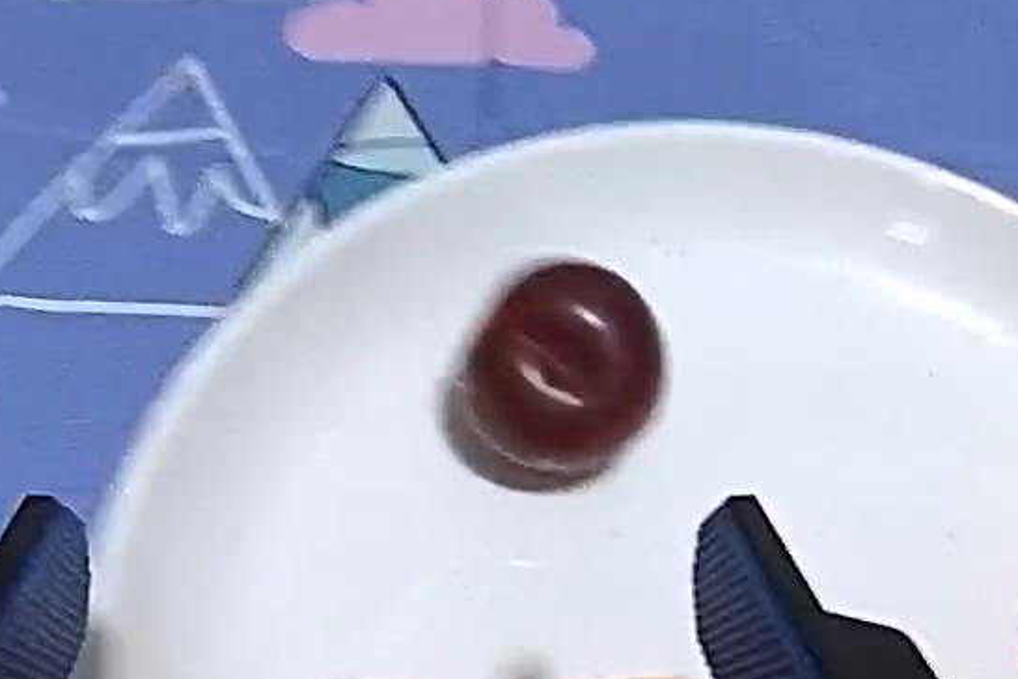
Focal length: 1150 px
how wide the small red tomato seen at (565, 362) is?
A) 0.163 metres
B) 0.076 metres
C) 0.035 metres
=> C
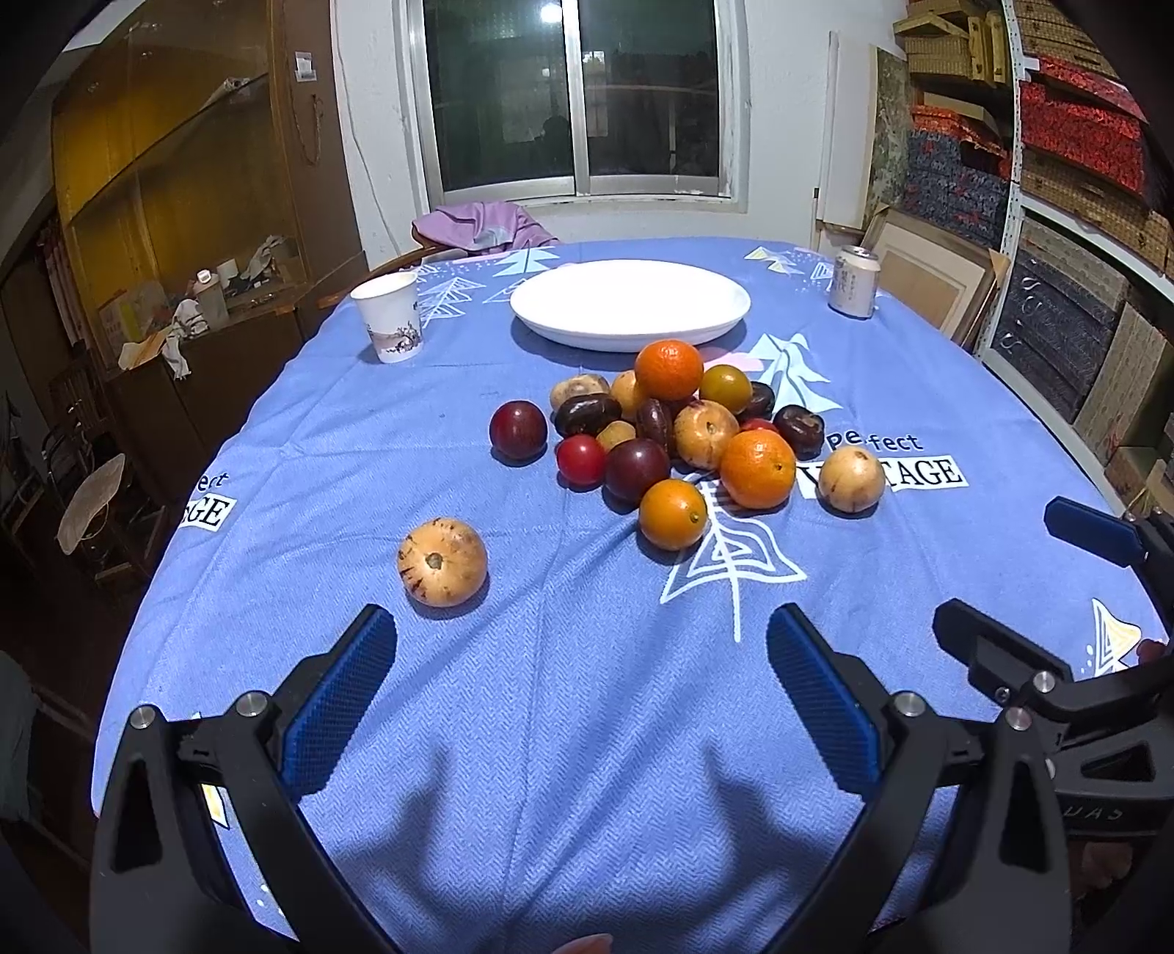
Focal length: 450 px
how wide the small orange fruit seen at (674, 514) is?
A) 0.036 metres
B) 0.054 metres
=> A
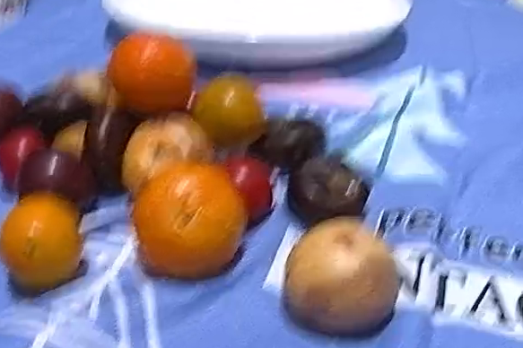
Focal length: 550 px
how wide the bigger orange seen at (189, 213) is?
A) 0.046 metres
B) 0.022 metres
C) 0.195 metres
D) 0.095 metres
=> A
